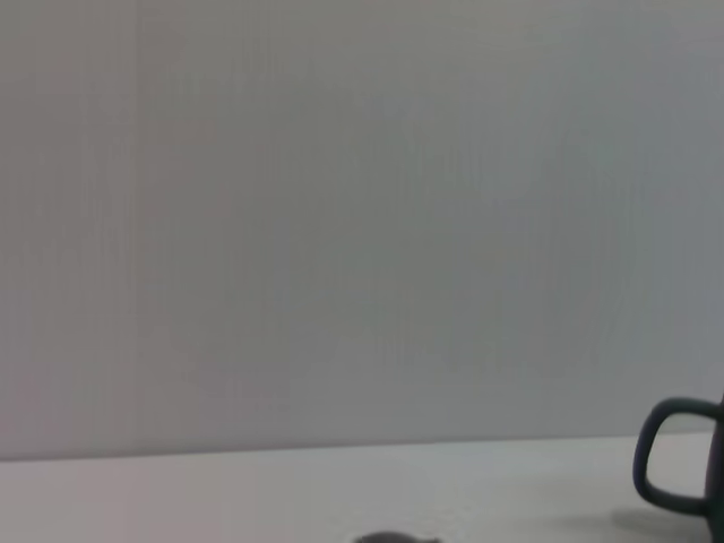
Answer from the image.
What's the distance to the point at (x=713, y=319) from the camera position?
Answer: around 51.3 cm
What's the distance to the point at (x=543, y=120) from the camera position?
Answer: around 47.0 cm
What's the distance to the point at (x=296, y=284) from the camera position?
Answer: around 45.9 cm
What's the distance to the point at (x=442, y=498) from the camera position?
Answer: around 40.6 cm
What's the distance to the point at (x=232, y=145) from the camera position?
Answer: around 43.7 cm
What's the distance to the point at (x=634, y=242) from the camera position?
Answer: around 49.4 cm
